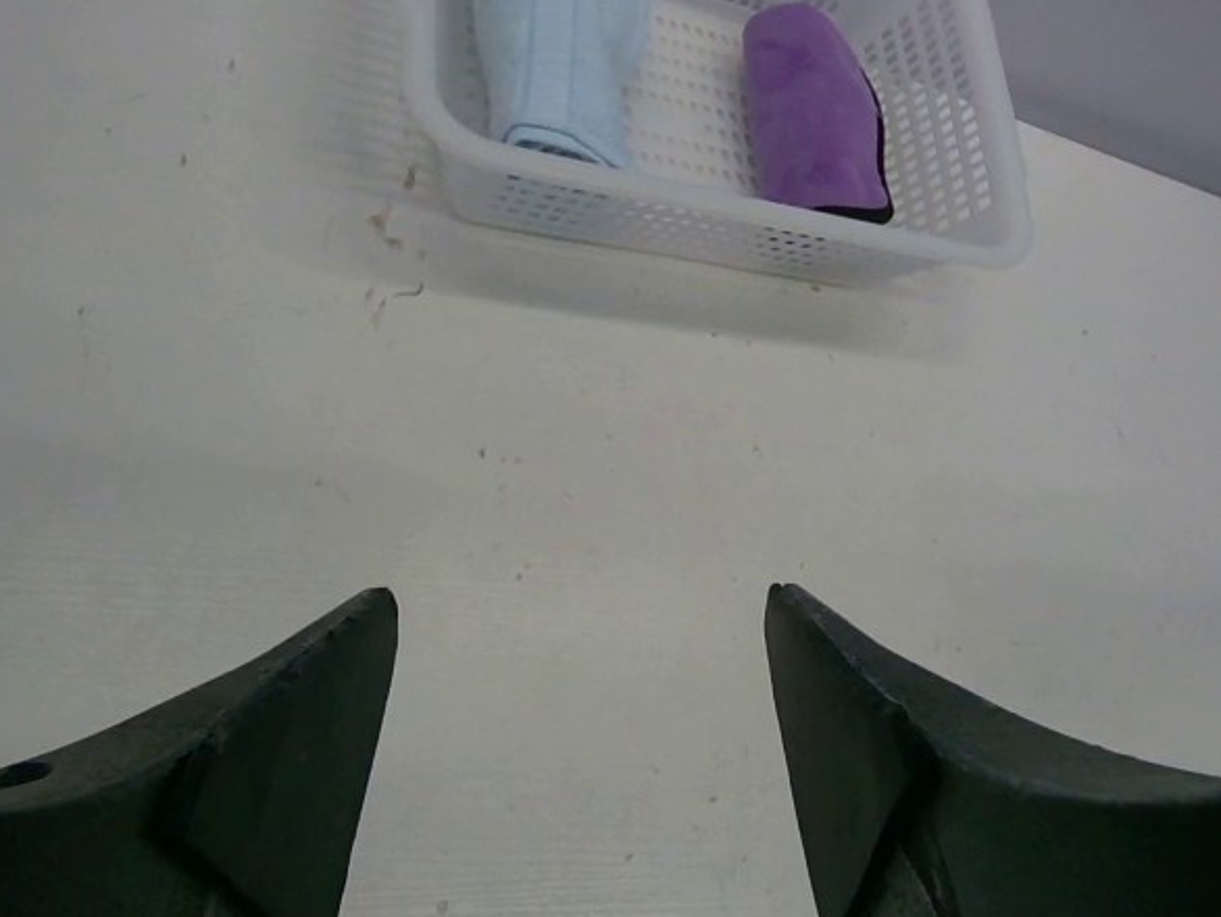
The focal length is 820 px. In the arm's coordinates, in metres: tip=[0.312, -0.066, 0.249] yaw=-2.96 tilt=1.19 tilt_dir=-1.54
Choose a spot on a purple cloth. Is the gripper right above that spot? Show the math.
Purple cloth: pixel (815, 119)
Where the gripper would land: (407, 673)
Error right in the picture ≈ 0.202 m
Error up in the picture ≈ 0.320 m
Picture right, in the arm's axes = (cos(yaw), sin(yaw)) = (cos(-2.96), sin(-2.96)) = (-0.984, -0.181)
Picture up, in the arm's axes = (-sin(yaw), cos(yaw)) = (0.181, -0.984)
Move = error right · picture right + error up · picture up = 0.202 · (-0.984, -0.181) + 0.320 · (0.181, -0.984) = (-0.141, -0.351) m
Target = tip + move = (0.312, -0.066) + (-0.141, -0.351) = (0.171, -0.417) m
Distance to move = √((-0.141)² + (-0.351)²) = 0.378 m
Lined up (within 0.02 m)? 0.378 ≥ 0.02, so no
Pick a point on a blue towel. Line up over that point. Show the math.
Blue towel: pixel (561, 17)
Where the gripper would land: (407, 673)
Error right in the picture ≈ 0.038 m
Error up in the picture ≈ 0.310 m
Picture right, in the arm's axes = (cos(yaw), sin(yaw)) = (cos(-2.96), sin(-2.96)) = (-0.984, -0.181)
Picture up, in the arm's axes = (-sin(yaw), cos(yaw)) = (0.181, -0.984)
Move = error right · picture right + error up · picture up = 0.038 · (-0.984, -0.181) + 0.310 · (0.181, -0.984) = (0.019, -0.312) m
Target = tip + move = (0.312, -0.066) + (0.019, -0.312) = (0.331, -0.378) m
Distance to move = √(0.019² + (-0.312)²) = 0.313 m
Lined up already (within 0.02 m)? 0.313 ≥ 0.02, so no
